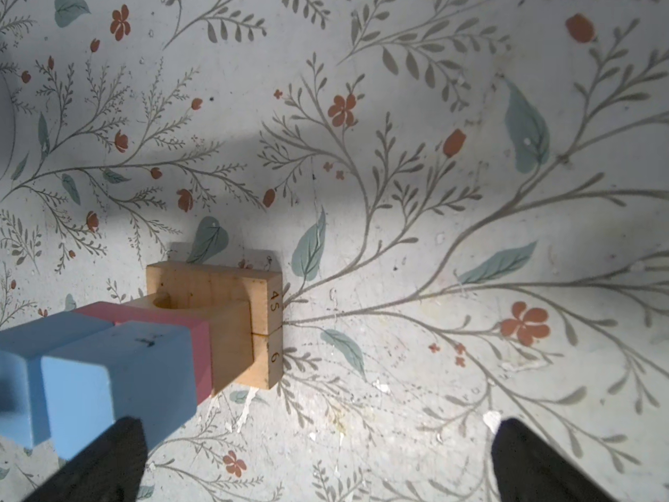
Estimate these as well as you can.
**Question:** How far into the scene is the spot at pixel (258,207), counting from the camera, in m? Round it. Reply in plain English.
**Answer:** The distance between the lens and the spot at pixel (258,207) is 0.17 meters.

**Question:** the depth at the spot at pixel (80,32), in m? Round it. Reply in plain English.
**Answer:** The spot at pixel (80,32) appears at a camera distance of 0.20 meters.

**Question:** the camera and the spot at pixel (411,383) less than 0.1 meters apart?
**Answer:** No

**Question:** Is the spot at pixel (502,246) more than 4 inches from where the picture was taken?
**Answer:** Yes

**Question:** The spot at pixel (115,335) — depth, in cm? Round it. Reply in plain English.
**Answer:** Relative to the camera, the spot at pixel (115,335) sits at a depth of 11 centimeters.

